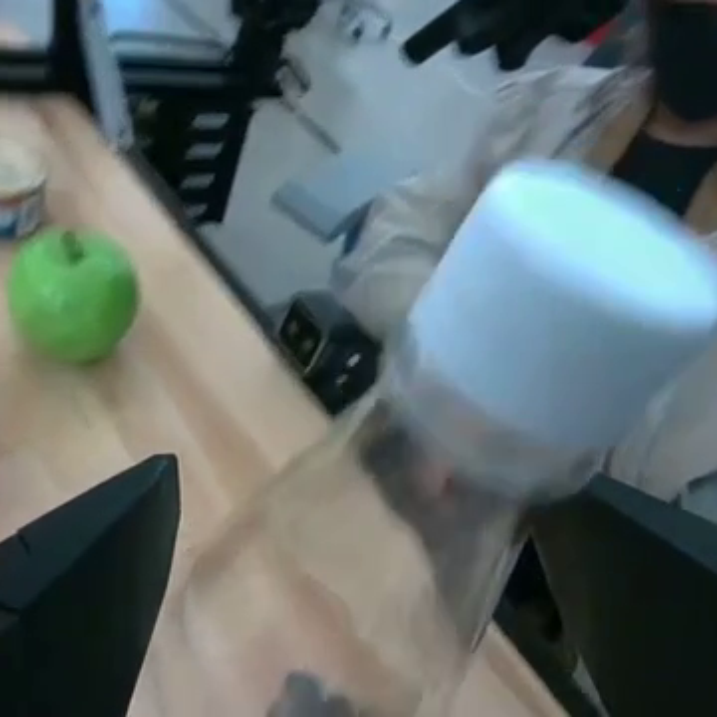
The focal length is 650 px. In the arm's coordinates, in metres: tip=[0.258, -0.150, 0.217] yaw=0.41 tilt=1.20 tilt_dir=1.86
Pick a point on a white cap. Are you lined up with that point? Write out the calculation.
White cap: at (564, 299)
Spot straight below the gripper: (359, 476)
Gap right in the picture ≈ 0.003 m
Gap up in the picture ≈ -0.012 m (as if seen from straight overhead; perspective puts the point's pixel above the landing spot)
Picture right, in the arm's axes = (cos(yaw), sin(yaw)) = (cos(0.41), sin(0.41)) = (0.917, 0.399)
Picture up, in the arm's axes = (-sin(yaw), cos(yaw)) = (-0.399, 0.917)
Move = gap right × picture right + gap up × picture up = 0.003 × (0.917, 0.399) + (-0.012) × (-0.399, 0.917) = (0.008, -0.010) m
New position = tip + move = (0.258, -0.150) + (0.008, -0.010) = (0.266, -0.160) m
Distance to move = √(0.008² + (-0.010)²) = 0.013 m
Lined up (within 0.02 m)? 0.013 < 0.02, so yes
